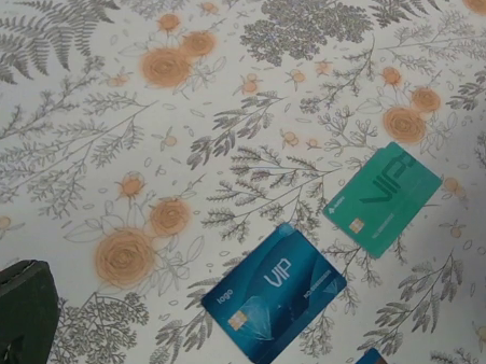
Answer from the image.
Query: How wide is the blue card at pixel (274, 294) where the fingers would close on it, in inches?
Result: 3.3 in.
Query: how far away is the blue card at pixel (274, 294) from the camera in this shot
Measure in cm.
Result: 32.1 cm.
